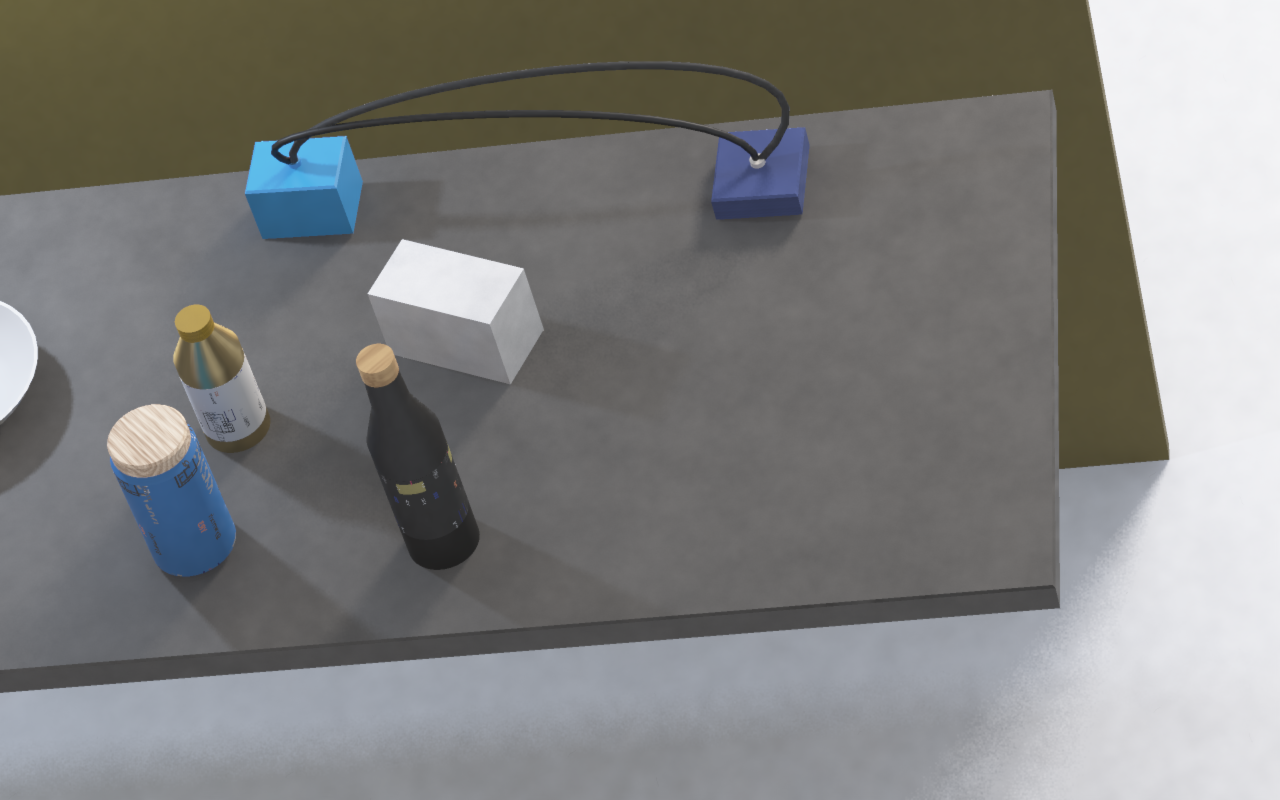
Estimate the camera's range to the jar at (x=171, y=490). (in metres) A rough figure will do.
approximately 3.7 meters

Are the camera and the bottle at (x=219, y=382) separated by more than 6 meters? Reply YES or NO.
NO

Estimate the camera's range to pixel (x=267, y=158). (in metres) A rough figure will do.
approximately 4.0 meters

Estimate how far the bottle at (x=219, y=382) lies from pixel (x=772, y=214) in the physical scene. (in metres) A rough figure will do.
approximately 0.5 meters

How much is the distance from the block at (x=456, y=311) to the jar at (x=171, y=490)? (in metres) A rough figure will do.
approximately 0.3 meters

